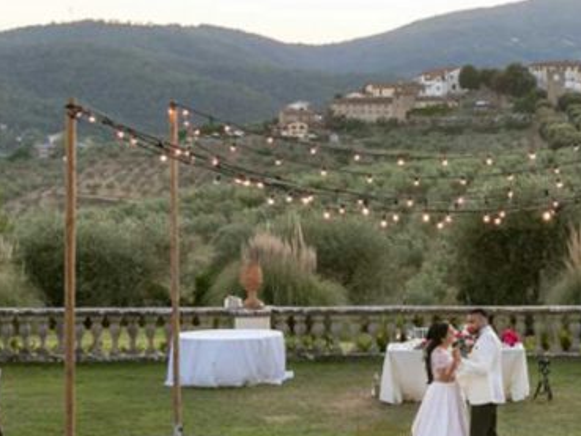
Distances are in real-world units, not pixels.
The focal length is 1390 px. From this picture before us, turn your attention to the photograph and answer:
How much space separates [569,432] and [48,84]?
180ft

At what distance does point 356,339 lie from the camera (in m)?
20.7

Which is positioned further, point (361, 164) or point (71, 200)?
point (361, 164)

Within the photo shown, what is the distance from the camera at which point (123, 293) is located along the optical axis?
2552cm

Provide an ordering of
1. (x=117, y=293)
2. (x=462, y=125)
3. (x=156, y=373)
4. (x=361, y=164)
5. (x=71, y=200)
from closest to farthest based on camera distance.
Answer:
(x=71, y=200)
(x=156, y=373)
(x=117, y=293)
(x=361, y=164)
(x=462, y=125)

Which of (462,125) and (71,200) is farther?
(462,125)

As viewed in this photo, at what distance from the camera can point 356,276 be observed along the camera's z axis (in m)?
25.2

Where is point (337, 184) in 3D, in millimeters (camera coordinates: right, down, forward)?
(1205, -840, 35293)

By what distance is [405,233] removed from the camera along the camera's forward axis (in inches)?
1144

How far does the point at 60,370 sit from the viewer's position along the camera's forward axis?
20337 millimetres

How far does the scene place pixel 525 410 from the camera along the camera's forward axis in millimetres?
16309

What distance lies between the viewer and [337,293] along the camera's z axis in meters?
22.5

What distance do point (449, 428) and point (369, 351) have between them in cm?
855

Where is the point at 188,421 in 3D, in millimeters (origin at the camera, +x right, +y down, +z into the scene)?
(-1151, 2318, 16299)

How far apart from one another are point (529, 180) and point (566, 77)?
41.7 meters

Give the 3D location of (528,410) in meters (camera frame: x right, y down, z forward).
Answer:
(2.80, 2.27, 16.30)

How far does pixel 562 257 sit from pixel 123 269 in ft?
25.9

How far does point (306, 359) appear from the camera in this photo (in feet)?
67.6

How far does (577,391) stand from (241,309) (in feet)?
17.3

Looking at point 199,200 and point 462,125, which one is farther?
point 462,125

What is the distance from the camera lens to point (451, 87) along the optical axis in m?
61.0

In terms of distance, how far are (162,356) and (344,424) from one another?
5671 mm

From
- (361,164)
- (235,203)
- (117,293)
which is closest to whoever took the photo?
(117,293)
